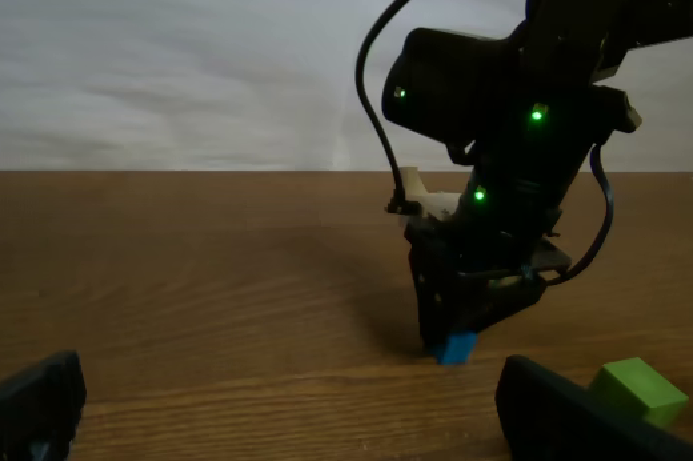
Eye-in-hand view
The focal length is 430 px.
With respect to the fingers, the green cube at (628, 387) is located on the right.
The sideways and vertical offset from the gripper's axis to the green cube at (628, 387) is 14.1 cm to the right and 6.9 cm down.
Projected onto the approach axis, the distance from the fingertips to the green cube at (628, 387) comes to 7.0 cm.
